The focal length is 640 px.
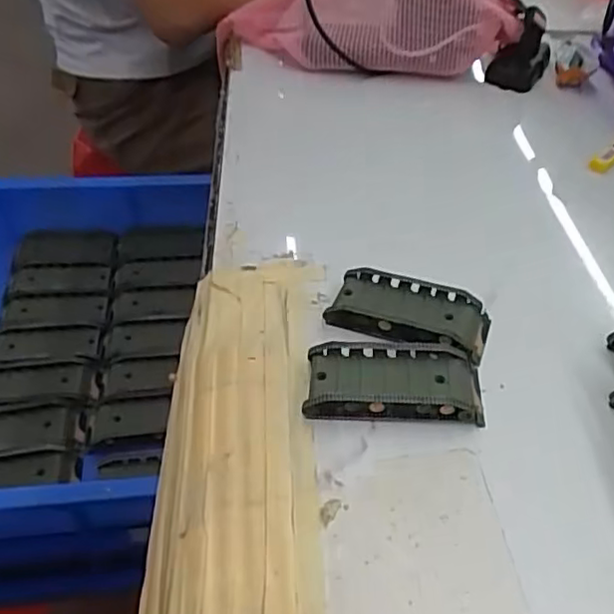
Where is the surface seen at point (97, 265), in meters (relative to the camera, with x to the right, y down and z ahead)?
(-0.208, -0.041, 0.681)

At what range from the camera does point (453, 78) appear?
0.656 m

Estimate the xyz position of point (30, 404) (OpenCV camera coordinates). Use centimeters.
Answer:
(-22.3, 8.1, 55.8)

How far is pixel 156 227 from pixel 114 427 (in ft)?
0.813

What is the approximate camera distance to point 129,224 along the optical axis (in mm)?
726

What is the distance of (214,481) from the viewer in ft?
1.029

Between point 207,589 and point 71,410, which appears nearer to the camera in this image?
point 207,589

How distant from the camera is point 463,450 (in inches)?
13.05

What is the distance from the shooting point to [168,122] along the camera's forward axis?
3.197 feet

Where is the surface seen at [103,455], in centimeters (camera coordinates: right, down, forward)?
(-15.8, 11.7, 52.7)

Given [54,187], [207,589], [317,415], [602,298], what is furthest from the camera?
[54,187]

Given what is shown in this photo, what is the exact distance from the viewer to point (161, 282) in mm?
656

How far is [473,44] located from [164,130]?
509mm

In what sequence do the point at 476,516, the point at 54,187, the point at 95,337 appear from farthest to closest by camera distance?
the point at 54,187 > the point at 95,337 > the point at 476,516

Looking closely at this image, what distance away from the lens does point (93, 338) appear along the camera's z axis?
61.6 cm

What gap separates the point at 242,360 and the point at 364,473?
0.323ft

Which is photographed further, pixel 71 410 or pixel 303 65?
pixel 303 65

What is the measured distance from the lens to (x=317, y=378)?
14.04 inches

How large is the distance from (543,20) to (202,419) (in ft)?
1.817

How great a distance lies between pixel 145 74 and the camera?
0.966m

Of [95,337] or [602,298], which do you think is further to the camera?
[95,337]

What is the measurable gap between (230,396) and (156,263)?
0.357m

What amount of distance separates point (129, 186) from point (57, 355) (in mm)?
191
